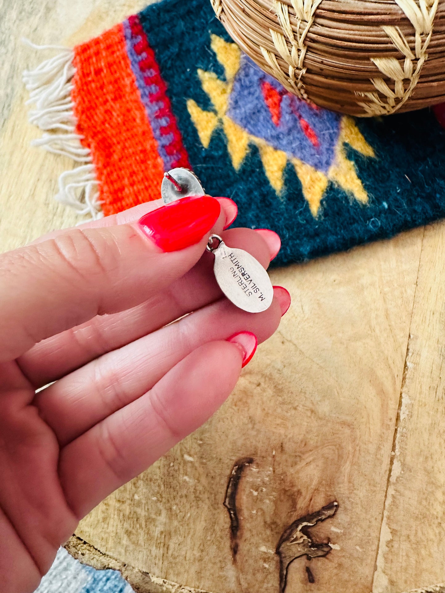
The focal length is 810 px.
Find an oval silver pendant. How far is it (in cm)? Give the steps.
Location: (241, 277)
Endpoints: (210, 237), (266, 309)
Size in the image = √((266 - 210)² + (309 - 237)²) = 91 px
Physical size ≈ 2.2 cm
Depth = focal length · physical size / size in the image = 810 · 2.2 / 91 = 19.6 cm
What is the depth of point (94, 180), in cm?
24.1
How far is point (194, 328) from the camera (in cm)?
20.1
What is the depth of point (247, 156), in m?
0.24
